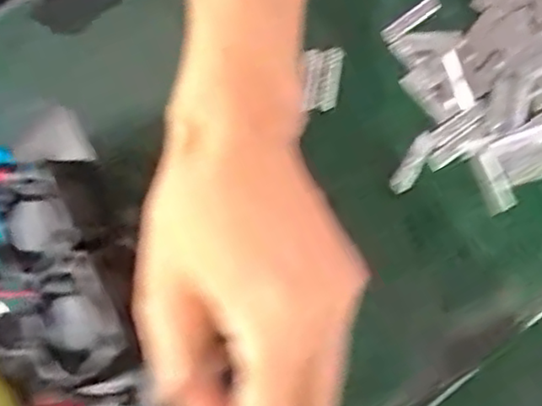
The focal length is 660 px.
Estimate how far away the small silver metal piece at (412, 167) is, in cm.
32.2
